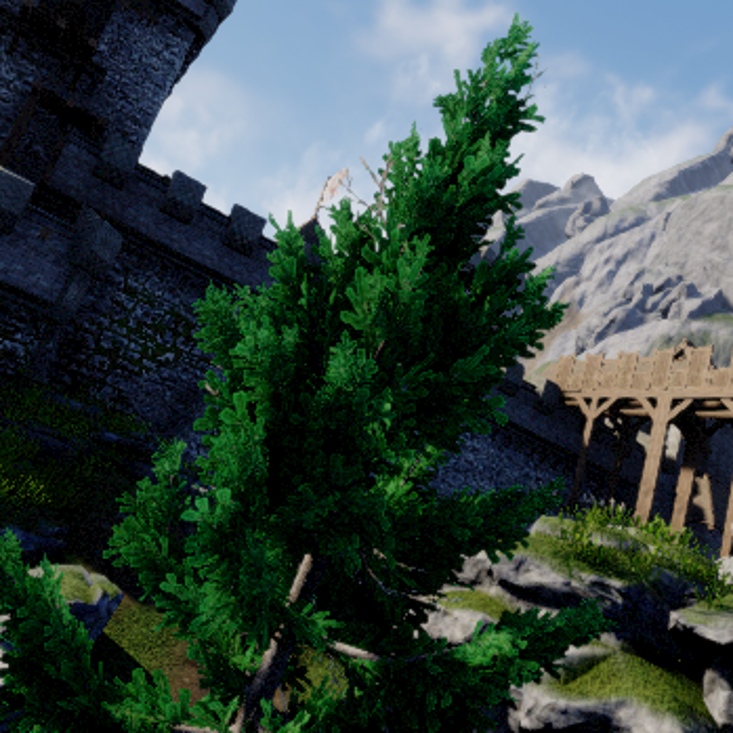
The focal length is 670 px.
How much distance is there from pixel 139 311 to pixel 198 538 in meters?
25.3

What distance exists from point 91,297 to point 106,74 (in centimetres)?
1016

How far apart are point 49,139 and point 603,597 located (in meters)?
26.5

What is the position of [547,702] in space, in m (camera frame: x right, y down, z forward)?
(3.40, 6.40, 13.47)

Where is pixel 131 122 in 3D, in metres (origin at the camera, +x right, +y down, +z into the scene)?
(-10.63, -10.98, 29.09)

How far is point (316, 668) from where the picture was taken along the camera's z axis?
1732cm

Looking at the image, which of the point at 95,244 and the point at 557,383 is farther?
the point at 557,383

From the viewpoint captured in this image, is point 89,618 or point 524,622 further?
point 89,618

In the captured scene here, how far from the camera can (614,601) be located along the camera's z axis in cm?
1465

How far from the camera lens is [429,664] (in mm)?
4298

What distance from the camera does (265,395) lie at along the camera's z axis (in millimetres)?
4049

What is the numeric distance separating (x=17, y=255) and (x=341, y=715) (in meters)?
21.7

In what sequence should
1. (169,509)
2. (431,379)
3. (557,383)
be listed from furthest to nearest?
(557,383)
(169,509)
(431,379)

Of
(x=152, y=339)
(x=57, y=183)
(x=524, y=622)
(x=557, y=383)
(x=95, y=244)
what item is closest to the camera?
(x=524, y=622)

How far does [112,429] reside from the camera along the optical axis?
22.7 m

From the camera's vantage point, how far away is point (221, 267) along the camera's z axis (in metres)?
28.8

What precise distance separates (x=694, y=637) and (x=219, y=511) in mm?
12989

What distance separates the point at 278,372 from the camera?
3942 millimetres

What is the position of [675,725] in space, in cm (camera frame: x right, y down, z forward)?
(553, 647, 1289)

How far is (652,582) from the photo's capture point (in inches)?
605

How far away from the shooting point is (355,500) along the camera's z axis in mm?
4013

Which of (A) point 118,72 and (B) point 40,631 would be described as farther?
(A) point 118,72

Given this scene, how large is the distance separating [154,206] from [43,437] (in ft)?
38.6
